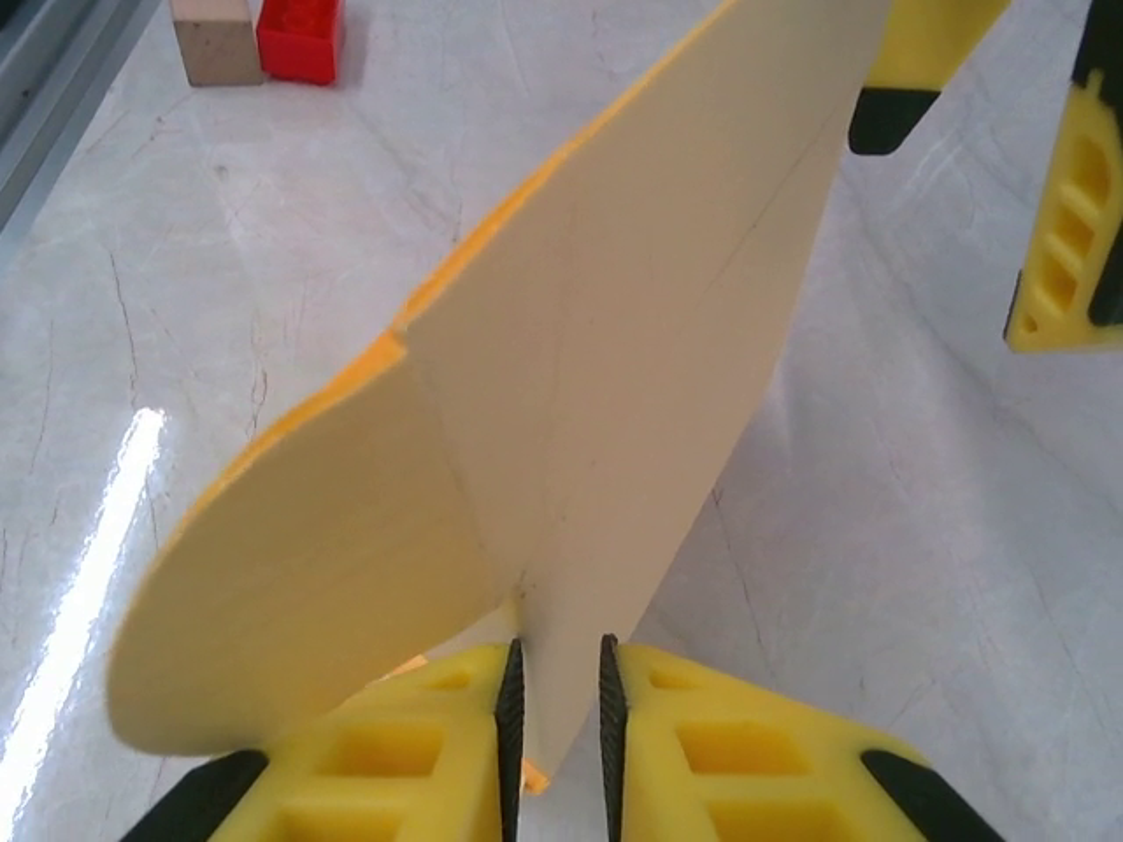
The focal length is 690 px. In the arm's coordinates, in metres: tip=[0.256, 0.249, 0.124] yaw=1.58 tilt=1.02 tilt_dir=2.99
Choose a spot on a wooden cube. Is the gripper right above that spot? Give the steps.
Wooden cube: pixel (218, 39)
Spot straight below the gripper: (463, 761)
Offset right in the image ~ -0.122 m
Offset up in the image ~ 0.266 m
Image right, in the arm's axes = (cos(yaw), sin(yaw)) = (cos(1.58), sin(1.58)) = (-0.009, 1.000)
Image up, in the arm's axes = (-sin(yaw), cos(yaw)) = (-1.000, -0.009)
Move = offset right * image right + offset up * image up = -0.122 * (-0.009, 1.000) + 0.266 * (-1.000, -0.009) = (-0.265, -0.124) m
Target = tip + move = (0.256, 0.249) + (-0.265, -0.124) = (-0.009, 0.125) m
Distance to move = sqrt((-0.265)**2 + (-0.124)**2) = 0.293 m
Lined up (within 0.02 m)? 0.293 >= 0.02, so no
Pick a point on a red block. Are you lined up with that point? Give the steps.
Red block: pixel (302, 39)
Spot straight below the gripper: (463, 761)
Offset right in the image ~ -0.089 m
Offset up in the image ~ 0.275 m
Image right, in the arm's axes = (cos(yaw), sin(yaw)) = (cos(1.58), sin(1.58)) = (-0.009, 1.000)
Image up, in the arm's axes = (-sin(yaw), cos(yaw)) = (-1.000, -0.009)
Move = offset right * image right + offset up * image up = -0.089 * (-0.009, 1.000) + 0.275 * (-1.000, -0.009) = (-0.274, -0.091) m
Target = tip + move = (0.256, 0.249) + (-0.274, -0.091) = (-0.018, 0.158) m
Distance to move = sqrt((-0.274)**2 + (-0.091)**2) = 0.289 m
Lined up (within 0.02 m)? 0.289 >= 0.02, so no
